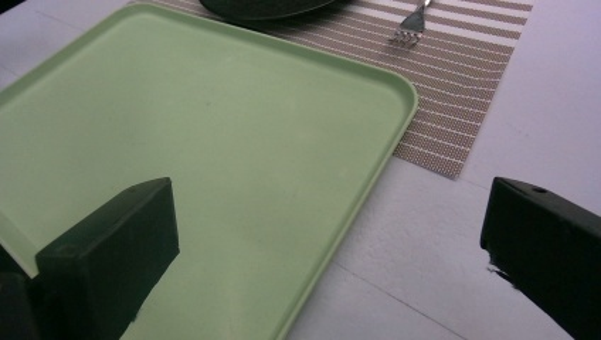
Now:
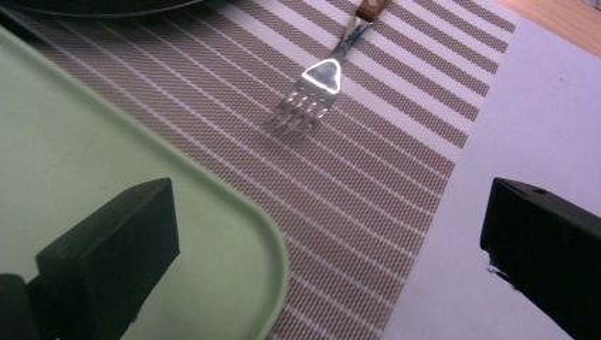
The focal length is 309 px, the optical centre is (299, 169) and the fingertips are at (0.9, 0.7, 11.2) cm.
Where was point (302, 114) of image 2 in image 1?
[404, 42]
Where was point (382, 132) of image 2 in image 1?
[458, 41]
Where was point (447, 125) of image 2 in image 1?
[503, 30]
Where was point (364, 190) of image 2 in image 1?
[451, 68]
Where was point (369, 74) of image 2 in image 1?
[442, 17]
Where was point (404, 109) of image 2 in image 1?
[471, 28]
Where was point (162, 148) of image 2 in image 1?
[330, 59]
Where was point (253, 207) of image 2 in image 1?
[389, 75]
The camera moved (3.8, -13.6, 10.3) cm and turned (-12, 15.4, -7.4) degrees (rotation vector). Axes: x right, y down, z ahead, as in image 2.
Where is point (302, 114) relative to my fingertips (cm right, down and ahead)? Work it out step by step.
Same point in image 1: (404, 42)
Lens distortion: small
Corrected for the turn = (404, 42) rotated by (12, -15.4, 7.4) degrees = (344, -20)
Parallax in y = -20 − 114 = -134 px
Pixels from centre = -20 − 169 = -189 px
Depth = (focal length × move down − pixels from centre × move ahead) / parallax = (309 × (-13.6) − (-189) × 10.3) / (-134) = (-4202.4 − (-1946.7)) / (-134) = -2255.7 / (-134) = 16.8 cm
Right of the camera = (x − centre x) × depth / focal length = (302 − 299) × 16.8 / 309 = 0.2 cm
Down from the camera = (y − centre y) × depth / focal length = (114 − 169) × 16.8 / 309 = -3.0 cm
Offset = (right, down, depth) − fingertips = (0.2, -3.0, 16.8) − (0.9, 0.7, 11.2) = (-0.7, -3.7, 5.6) cm
Is that point where the fingertips would close? no
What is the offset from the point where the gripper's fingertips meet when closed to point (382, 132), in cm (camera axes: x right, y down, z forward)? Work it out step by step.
Same point in image 1: (458, 41)
Lens distortion: small
Corrected for the turn = (458, 41) rotated by (12, -15.4, 7.4) degrees = (393, -7)
Parallax in y = -7 − 132 = -139 px
Pixels from centre = -7 − 169 = -176 px
Depth = (focal length × move down − pixels from centre × move ahead) / parallax = (309 × (-13.6) − (-176) × 10.3) / (-139) = (-4202.4 − (-1812.8)) / (-139) = -2389.6 / (-139) = 17.2 cm
Right of the camera = (x − centre x) × depth / focal length = (382 − 299) × 17.2 / 309 = 4.6 cm
Down from the camera = (y − centre y) × depth / focal length = (132 − 169) × 17.2 / 309 = -2.1 cm
Offset = (right, down, depth) − fingertips = (4.6, -2.1, 17.2) − (0.9, 0.7, 11.2) = (3.7, -2.8, 6.0) cm
Is that point where the fingertips would close? no
